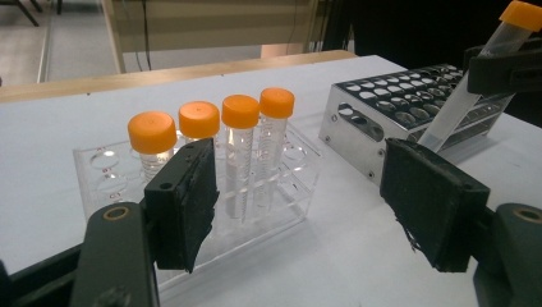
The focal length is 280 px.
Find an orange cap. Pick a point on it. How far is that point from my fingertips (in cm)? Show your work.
Where the fingertips would meet: pixel (295, 158), depth ≈ 11.2 cm
Orange cap: pixel (151, 125), depth ≈ 12.7 cm
Ahead = object depth - fingertip depth = 12.7 - 11.2 = 1.5 cm
Right of the fingertips ≈ -6.5 cm
Down from the fingertips ≈ -1.5 cm
Straight-line distance = √(ahead² + right² + down²) = √(1.5² + (-6.5)² + (-1.5)²) = 6.8 cm
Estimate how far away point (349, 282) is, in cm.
20.7
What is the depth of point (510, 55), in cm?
15.8
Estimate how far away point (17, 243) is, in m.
0.201
